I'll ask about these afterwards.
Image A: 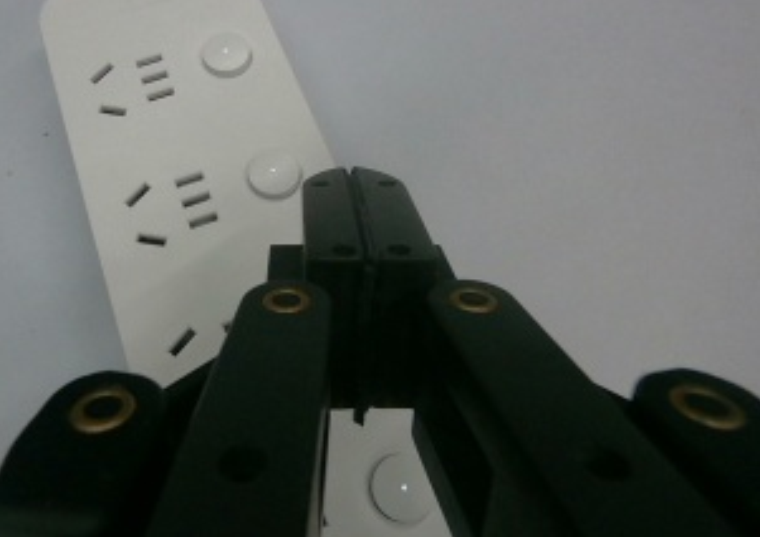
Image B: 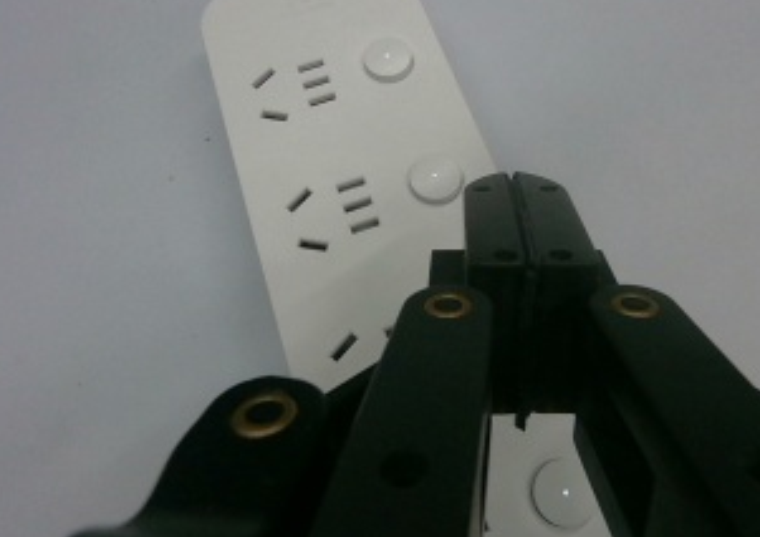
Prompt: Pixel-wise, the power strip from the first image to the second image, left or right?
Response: Right.

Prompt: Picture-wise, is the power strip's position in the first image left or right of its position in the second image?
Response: Left.

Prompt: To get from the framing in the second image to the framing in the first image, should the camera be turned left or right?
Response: Right.

